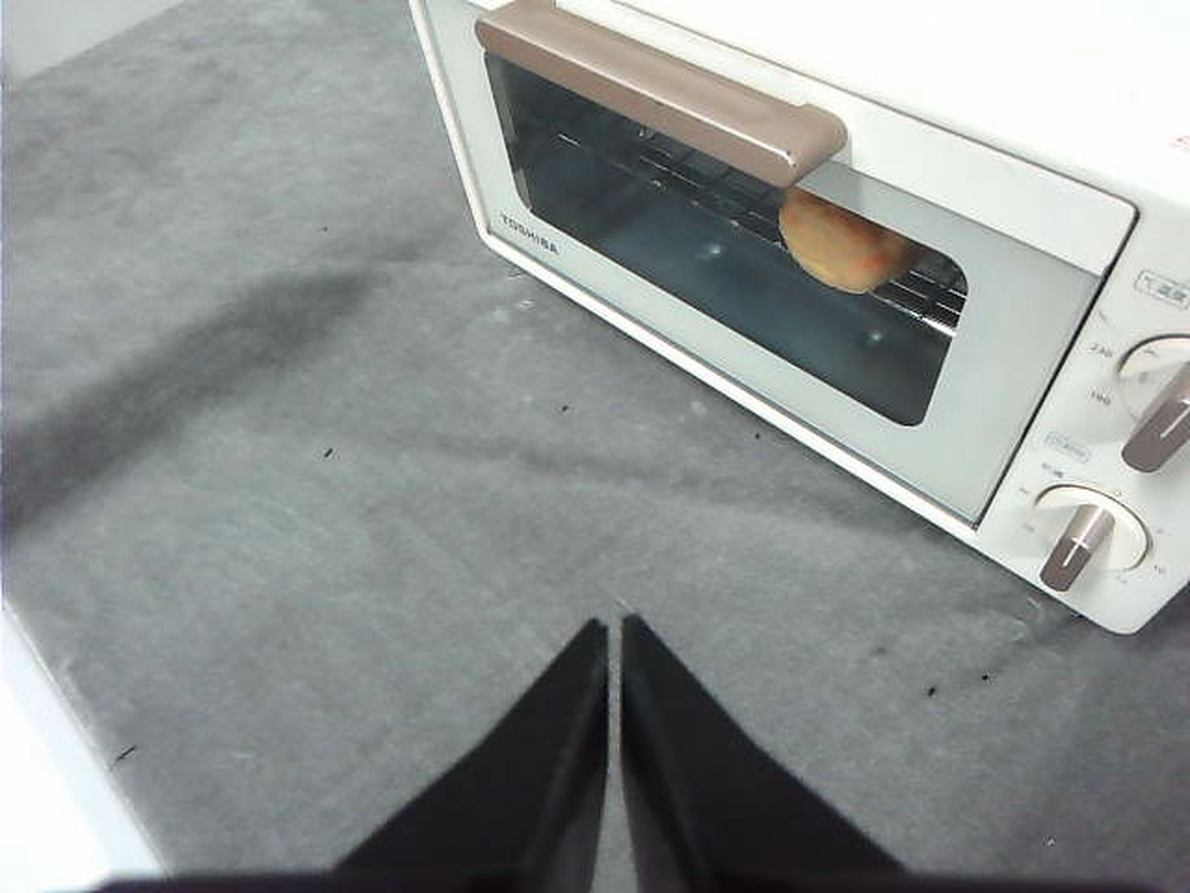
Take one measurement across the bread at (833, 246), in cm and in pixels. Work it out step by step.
Actual span ≈ 4.9 cm
Edge pixels: (780, 221), (899, 277)
Span in pixels = √((899 − 780)² + (277 − 221)²) = 132 px
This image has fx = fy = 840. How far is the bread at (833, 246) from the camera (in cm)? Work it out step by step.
Depth = focal length × actual span / span in pixels = 840 × 4.9 / 132 = 31.2 cm
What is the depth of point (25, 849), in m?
0.334
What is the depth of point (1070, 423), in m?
0.263
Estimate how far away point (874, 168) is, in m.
0.253
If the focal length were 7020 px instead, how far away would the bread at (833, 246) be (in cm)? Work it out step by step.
Depth = focal length × actual span / span in pixels = 7020 × 4.9 / 132 = 260.6 cm
